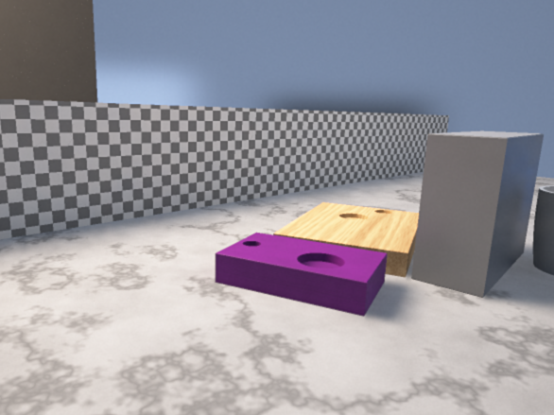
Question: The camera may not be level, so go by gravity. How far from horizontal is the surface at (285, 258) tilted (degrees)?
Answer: 0

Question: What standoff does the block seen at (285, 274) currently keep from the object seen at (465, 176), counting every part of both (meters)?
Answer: 0.028

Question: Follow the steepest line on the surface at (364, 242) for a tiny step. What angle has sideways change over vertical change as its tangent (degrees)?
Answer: 88

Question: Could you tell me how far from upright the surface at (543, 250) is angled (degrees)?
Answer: 7

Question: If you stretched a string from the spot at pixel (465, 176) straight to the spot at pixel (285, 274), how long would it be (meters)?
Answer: 0.164

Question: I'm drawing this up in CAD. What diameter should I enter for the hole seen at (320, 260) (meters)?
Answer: 0.039

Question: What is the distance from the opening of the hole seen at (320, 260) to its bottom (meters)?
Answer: 0.008

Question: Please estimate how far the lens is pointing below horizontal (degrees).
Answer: 12

